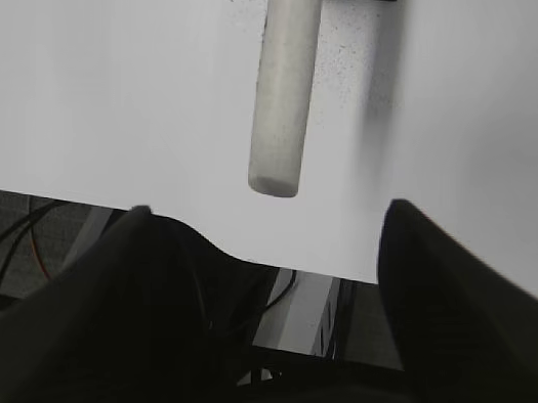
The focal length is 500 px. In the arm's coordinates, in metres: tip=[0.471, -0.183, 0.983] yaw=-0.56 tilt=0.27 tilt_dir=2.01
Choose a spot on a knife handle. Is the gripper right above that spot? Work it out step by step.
Knife handle: pixel (284, 55)
Where the gripper would land: (303, 170)
Gap right in the image: about -0.007 m
Gap up in the image: about 0.039 m
Image right, in the arm's axes = (cos(yaw), sin(yaw)) = (cos(-0.56), sin(-0.56)) = (0.847, -0.531)
Image up, in the arm's axes = (-sin(yaw), cos(yaw)) = (0.531, 0.847)
Move = gap right * image right + gap up * image up = -0.007 * (0.847, -0.531) + 0.039 * (0.531, 0.847) = (0.015, 0.037) m
Target = tip + move = (0.471, -0.183) + (0.015, 0.037) = (0.486, -0.146) m
Length of the move = sqrt(0.015^2 + 0.037^2) = 0.040 m
Lined up (within 0.02 m)? 0.040 >= 0.02, so no
